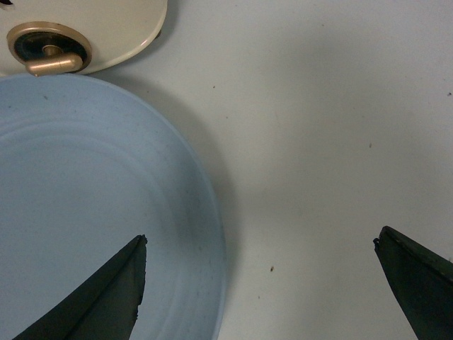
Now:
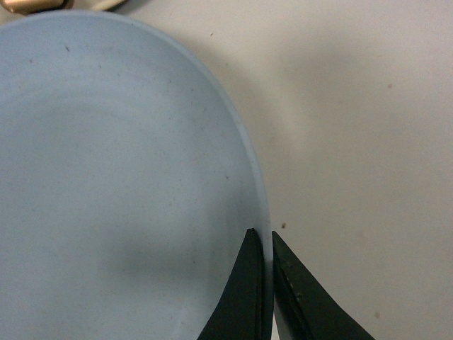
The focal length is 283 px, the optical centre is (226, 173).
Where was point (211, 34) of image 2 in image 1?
[221, 102]
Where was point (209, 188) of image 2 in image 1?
[219, 247]
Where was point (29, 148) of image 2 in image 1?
[68, 199]
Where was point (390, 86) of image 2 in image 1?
[367, 155]
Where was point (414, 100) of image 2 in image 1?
[386, 169]
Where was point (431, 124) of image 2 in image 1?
[398, 190]
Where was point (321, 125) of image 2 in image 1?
[310, 188]
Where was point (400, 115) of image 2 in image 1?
[375, 181]
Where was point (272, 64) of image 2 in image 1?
[271, 132]
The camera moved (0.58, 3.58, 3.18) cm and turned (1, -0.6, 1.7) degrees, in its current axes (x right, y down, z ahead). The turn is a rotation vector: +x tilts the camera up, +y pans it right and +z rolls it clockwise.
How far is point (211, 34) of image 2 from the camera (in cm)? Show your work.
In image 1: (221, 102)
Lens distortion: small
With the camera's turn undone = (221, 102) rotated by (-1, 0.6, -1.7) degrees = (222, 107)
Shift in y = 107 - 34 = 73 px
Pixels from centre = 107 - 173 = -66 px
Depth = (focal length * move down - pixels from centre * move ahead) / shift = (283 * 3.58 - (-66) * 3.18) / 73 = (1013.14 - (-209.88)) / 73 = 1223.02 / 73 = 16.8 cm
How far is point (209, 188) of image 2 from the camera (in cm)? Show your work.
In image 1: (219, 247)
Lens distortion: small
With the camera's turn undone = (219, 247) rotated by (-1, 0.6, -1.7) degrees = (224, 252)
Shift in y = 252 - 188 = 64 px
Pixels from centre = 252 - 173 = 79 px
Depth = (focal length * move down - pixels from centre * move ahead) / shift = (283 * 3.58 - 79 * 3.18) / 64 = (1013.14 - 251.22) / 64 = 761.92 / 64 = 11.9 cm
